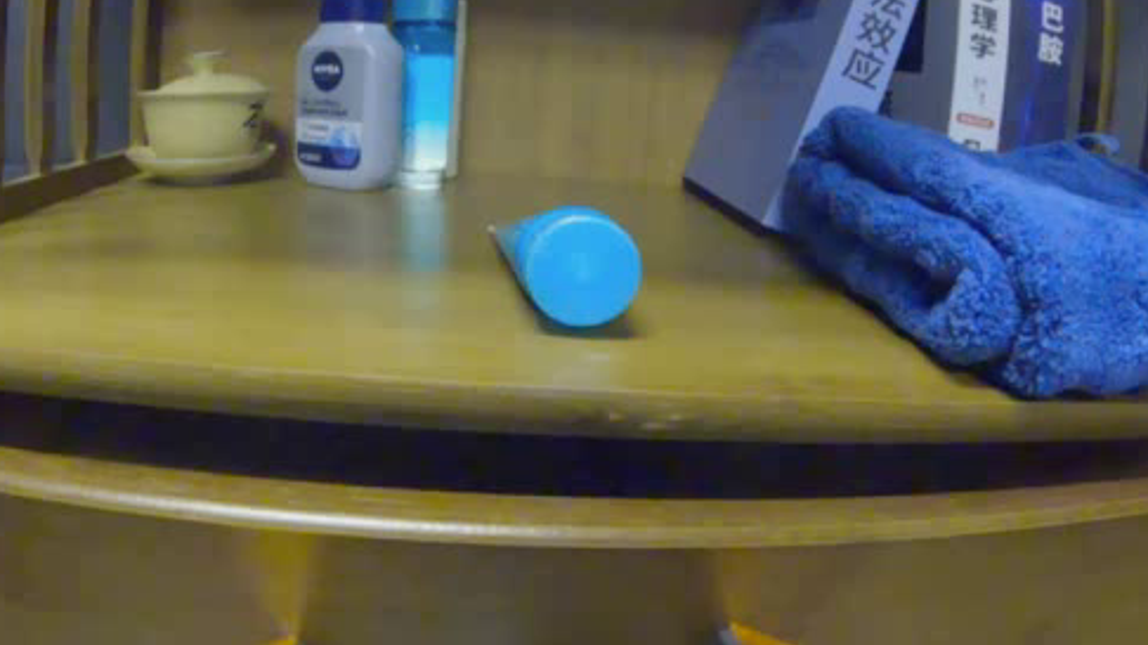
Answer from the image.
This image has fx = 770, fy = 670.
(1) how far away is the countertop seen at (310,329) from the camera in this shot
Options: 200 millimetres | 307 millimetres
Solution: 200 millimetres
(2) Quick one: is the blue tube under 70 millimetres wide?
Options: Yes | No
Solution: Yes
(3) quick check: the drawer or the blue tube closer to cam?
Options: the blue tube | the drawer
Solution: the drawer
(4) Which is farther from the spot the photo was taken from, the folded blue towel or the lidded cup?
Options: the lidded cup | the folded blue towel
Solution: the lidded cup
